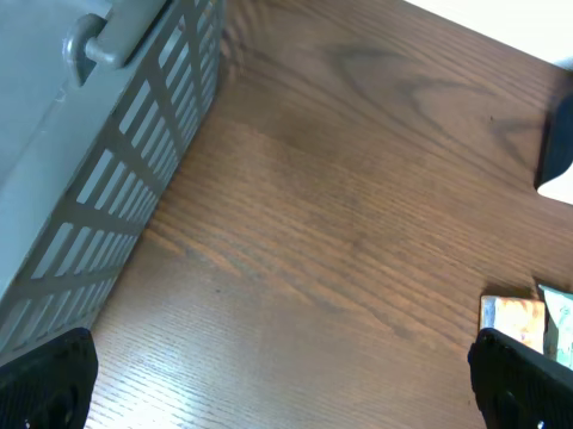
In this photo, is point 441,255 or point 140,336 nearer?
point 140,336

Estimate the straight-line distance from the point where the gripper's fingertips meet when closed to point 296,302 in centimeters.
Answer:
28.8

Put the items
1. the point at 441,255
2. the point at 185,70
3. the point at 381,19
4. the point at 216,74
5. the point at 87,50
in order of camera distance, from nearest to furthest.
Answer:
the point at 87,50, the point at 185,70, the point at 216,74, the point at 441,255, the point at 381,19

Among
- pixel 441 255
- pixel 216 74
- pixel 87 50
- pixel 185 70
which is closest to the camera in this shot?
pixel 87 50

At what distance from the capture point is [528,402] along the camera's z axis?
0.071 m

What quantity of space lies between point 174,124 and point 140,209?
7.2 centimetres

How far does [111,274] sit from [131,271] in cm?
5.8

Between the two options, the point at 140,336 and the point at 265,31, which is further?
the point at 265,31

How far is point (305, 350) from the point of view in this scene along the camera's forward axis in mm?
373

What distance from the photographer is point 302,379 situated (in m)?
0.369

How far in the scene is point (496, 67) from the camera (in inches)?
17.34

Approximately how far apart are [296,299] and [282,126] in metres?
0.176

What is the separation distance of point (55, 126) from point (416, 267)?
13.70 inches

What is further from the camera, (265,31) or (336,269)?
(265,31)

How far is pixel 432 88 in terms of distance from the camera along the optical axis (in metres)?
0.428

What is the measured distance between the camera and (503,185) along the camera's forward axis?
0.420 metres

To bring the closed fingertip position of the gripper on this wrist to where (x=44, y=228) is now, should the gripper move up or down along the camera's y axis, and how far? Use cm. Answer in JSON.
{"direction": "up", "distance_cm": 2.9}

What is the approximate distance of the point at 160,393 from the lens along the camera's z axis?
1.157ft

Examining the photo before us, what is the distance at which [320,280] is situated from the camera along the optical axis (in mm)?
384

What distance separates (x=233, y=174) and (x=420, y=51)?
251mm

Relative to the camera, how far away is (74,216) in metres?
0.166

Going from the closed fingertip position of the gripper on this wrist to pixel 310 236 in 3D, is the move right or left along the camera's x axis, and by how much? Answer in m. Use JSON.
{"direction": "right", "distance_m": 0.027}

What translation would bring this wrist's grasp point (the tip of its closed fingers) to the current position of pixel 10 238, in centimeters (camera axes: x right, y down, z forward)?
(-9.1, -2.6, 3.3)

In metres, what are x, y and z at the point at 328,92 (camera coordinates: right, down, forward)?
(0.045, -0.130, 0.414)

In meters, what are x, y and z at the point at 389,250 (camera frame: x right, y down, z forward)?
(0.105, 0.037, 0.396)

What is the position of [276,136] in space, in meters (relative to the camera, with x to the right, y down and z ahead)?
(-0.011, -0.080, 0.400)

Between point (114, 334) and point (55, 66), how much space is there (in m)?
0.259
